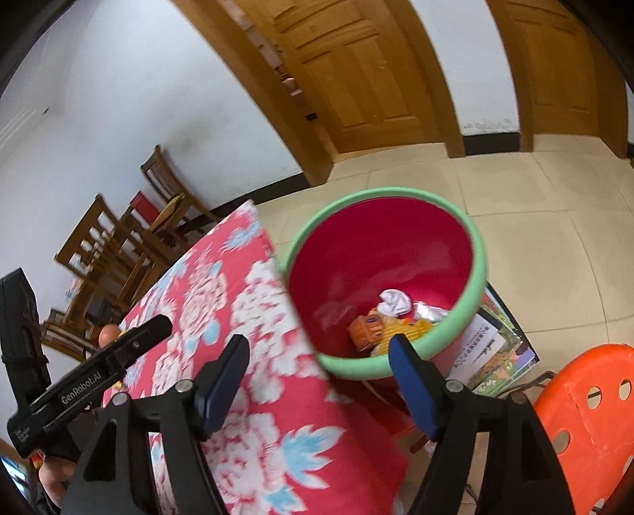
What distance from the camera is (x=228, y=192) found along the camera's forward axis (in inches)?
70.22

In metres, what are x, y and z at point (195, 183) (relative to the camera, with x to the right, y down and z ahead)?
(-1.022, -0.772, 1.745)

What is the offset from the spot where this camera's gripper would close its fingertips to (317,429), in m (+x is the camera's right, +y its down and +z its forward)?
(-0.001, 0.079, 0.027)

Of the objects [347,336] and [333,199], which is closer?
[347,336]

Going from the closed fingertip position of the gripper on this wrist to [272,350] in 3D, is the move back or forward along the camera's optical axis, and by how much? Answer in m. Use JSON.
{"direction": "forward", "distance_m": 0.093}

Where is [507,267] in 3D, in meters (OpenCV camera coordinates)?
(0.636, -0.027, 0.632)

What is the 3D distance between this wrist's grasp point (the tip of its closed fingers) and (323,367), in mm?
83

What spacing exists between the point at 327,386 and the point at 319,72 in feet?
5.36

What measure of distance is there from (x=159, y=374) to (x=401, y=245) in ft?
1.42

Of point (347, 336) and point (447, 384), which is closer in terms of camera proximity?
point (447, 384)

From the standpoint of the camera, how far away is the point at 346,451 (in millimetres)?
138

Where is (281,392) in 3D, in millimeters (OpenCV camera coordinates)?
(-32, 100, 191)

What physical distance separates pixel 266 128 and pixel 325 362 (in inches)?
56.59

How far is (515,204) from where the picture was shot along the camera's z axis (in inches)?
28.64

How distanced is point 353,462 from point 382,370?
0.08m

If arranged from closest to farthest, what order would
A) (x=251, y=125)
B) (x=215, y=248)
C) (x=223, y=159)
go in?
(x=215, y=248) < (x=251, y=125) < (x=223, y=159)

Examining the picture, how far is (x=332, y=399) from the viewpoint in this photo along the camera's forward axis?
0.17 meters

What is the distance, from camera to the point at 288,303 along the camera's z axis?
0.825 ft

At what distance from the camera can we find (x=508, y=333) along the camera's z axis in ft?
1.07

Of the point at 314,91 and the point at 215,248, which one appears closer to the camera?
the point at 215,248

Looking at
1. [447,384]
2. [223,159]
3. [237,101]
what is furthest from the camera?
[223,159]

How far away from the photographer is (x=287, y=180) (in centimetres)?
155.4

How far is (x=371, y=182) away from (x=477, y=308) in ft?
4.08

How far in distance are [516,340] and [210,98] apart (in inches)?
68.42

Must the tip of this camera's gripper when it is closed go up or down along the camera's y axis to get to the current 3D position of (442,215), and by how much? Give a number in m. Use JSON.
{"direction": "up", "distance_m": 0.110}

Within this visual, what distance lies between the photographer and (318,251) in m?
0.35

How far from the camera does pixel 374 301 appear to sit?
1.519ft
